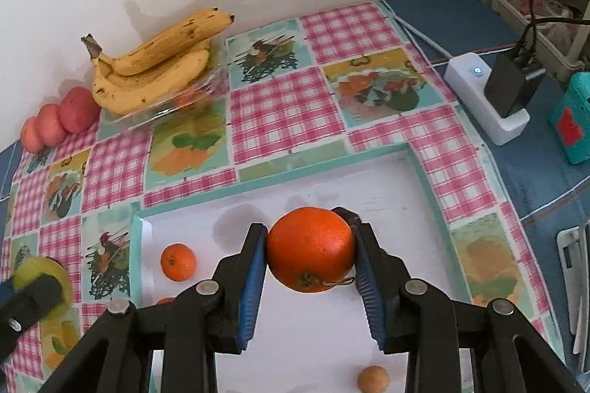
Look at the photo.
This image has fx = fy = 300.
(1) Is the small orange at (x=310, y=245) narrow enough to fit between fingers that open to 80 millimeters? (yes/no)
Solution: Yes.
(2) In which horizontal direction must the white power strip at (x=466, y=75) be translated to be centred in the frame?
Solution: left
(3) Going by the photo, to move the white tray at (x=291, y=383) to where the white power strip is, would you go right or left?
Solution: right
